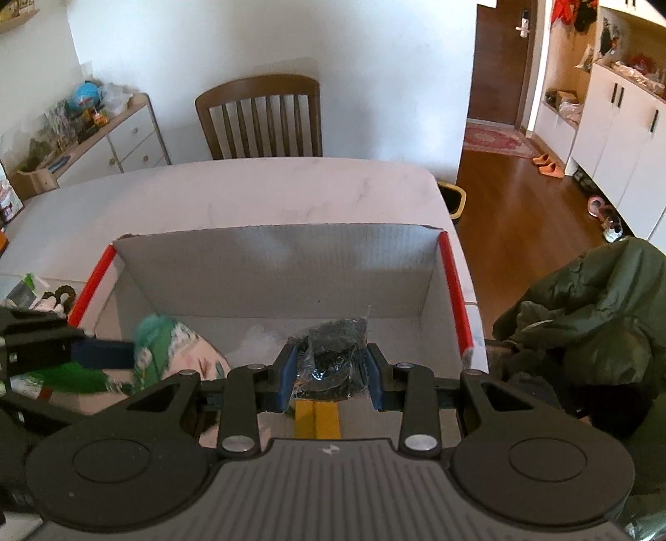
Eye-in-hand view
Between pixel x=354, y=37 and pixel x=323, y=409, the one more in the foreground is pixel x=323, y=409.
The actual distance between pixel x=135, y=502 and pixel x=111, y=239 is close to 50.6cm.
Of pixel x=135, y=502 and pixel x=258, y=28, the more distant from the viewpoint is pixel x=258, y=28.
